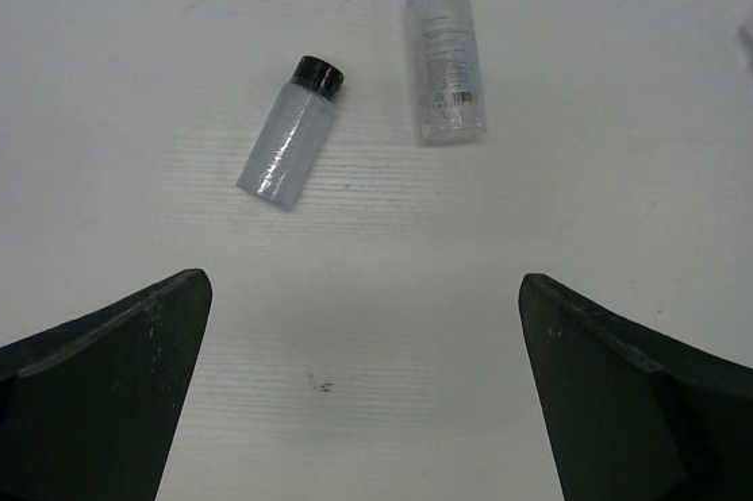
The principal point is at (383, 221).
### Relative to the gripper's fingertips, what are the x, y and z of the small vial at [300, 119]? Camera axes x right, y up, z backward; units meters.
[-0.044, 0.077, -0.162]

